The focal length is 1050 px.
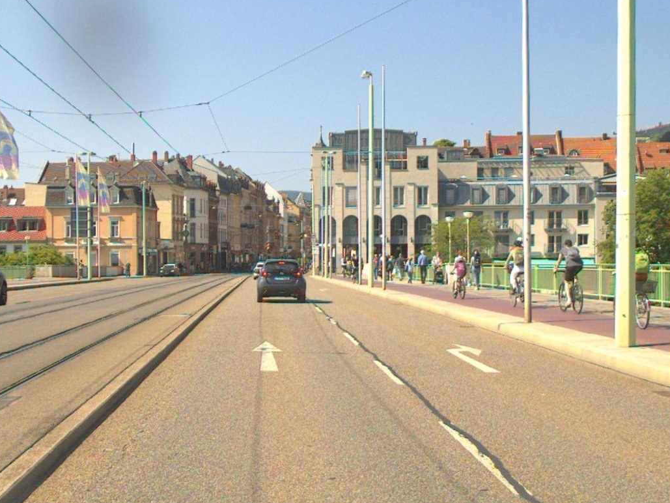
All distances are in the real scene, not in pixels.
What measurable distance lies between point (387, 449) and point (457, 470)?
1.00 metres

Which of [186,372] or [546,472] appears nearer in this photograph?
[546,472]

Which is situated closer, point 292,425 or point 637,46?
point 292,425

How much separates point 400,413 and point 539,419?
135cm

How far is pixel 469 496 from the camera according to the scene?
6.84 meters

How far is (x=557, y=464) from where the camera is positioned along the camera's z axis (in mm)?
7927

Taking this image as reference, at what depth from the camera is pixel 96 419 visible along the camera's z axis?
944 cm

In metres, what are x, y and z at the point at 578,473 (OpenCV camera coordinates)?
(1.73, 1.51, 7.56)

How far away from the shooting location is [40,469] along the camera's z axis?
703 cm

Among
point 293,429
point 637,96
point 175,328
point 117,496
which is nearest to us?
point 117,496

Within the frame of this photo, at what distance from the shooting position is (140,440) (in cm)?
878

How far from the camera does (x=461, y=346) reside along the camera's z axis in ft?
60.4

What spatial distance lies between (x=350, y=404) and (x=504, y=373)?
12.9 ft

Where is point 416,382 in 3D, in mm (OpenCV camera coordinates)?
(1012, 1556, 13166)

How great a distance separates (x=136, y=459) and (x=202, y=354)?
857cm

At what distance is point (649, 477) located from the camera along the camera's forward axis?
24.9 feet

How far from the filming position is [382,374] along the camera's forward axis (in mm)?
13850

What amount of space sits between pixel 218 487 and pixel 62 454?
1562 mm

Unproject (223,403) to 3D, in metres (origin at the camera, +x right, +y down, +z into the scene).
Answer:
(-1.18, 1.53, 11.06)

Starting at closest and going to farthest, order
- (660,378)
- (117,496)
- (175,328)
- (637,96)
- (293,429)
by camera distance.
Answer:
(117,496)
(293,429)
(660,378)
(637,96)
(175,328)

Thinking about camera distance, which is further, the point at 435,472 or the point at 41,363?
the point at 41,363

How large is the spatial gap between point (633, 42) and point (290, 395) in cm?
828

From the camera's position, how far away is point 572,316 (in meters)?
23.3
